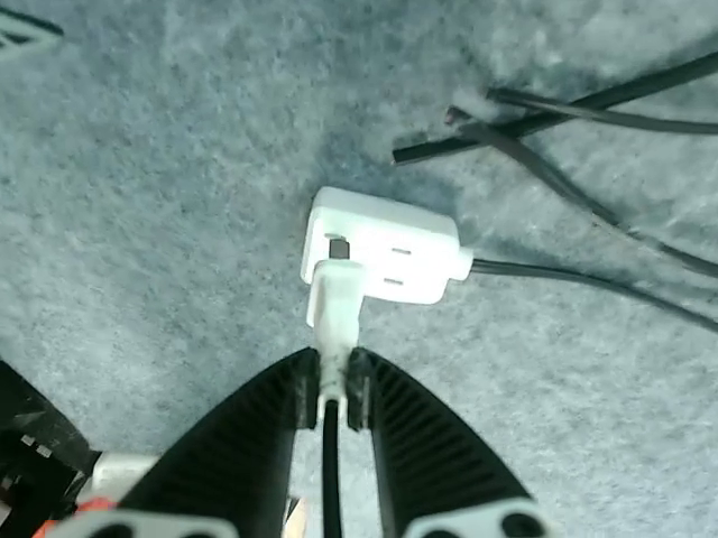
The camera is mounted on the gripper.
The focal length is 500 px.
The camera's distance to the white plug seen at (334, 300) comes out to 133 millimeters.
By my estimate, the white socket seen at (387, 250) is 161 millimeters from the camera.
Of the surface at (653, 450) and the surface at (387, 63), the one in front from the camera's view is the surface at (387, 63).
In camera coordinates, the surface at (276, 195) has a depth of 175 millimeters.
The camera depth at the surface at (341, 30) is 145 millimeters.
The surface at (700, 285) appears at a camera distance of 180 millimeters.
